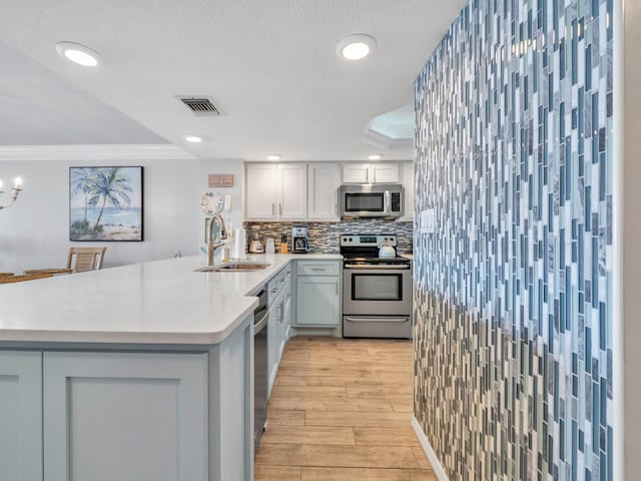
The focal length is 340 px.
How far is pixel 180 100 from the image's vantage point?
7.36 ft

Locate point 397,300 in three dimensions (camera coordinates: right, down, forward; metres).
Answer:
(0.82, 0.64, 3.62)

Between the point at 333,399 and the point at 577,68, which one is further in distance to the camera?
the point at 333,399

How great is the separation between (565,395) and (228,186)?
3786 millimetres

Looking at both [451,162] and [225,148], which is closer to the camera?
[451,162]

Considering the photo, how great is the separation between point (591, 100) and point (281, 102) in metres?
1.91

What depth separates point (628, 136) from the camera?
63 centimetres

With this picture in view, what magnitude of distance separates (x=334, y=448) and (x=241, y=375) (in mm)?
944

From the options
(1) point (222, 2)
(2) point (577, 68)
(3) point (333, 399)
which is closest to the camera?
(2) point (577, 68)

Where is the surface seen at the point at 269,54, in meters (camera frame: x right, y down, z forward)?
(-0.25, -0.93, 1.69)

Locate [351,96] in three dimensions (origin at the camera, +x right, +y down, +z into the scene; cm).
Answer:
(20, -94, 220)

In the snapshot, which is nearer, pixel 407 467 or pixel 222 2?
pixel 222 2

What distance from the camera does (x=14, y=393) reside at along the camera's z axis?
0.89 m

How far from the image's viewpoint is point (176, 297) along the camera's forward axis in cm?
129

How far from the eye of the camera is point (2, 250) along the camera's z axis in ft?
15.5

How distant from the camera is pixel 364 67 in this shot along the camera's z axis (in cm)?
181

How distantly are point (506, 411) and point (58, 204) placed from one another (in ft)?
18.6

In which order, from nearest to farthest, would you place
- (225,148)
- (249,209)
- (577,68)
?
1. (577,68)
2. (225,148)
3. (249,209)

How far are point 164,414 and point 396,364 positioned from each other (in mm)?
2394

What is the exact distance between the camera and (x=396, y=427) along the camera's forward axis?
1.97 m

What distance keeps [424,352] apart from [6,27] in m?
2.46

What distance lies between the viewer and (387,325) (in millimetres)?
3631

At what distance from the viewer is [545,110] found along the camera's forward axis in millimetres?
852
